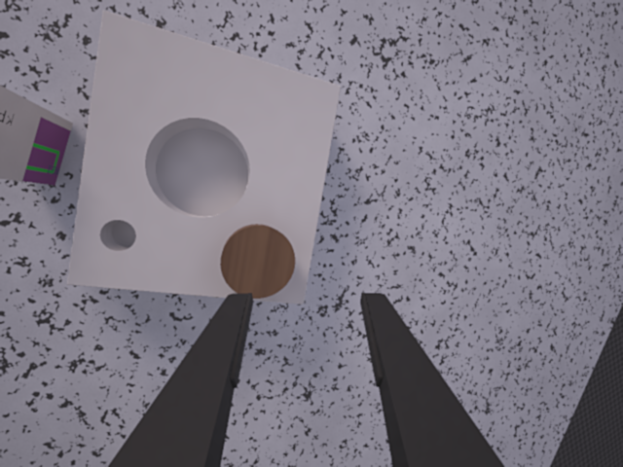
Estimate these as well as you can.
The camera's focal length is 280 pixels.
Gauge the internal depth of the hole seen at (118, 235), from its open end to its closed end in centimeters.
1.5
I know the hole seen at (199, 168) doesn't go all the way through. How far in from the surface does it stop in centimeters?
2.1
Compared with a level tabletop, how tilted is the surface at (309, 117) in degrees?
0
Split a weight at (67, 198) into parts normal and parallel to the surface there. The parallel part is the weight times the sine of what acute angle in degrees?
0
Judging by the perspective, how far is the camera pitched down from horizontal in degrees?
74
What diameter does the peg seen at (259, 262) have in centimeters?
4.1
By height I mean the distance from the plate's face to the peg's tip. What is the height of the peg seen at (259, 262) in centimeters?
1.5
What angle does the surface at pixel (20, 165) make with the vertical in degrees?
0
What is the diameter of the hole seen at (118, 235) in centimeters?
1.7
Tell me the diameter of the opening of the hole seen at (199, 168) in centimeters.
5.5
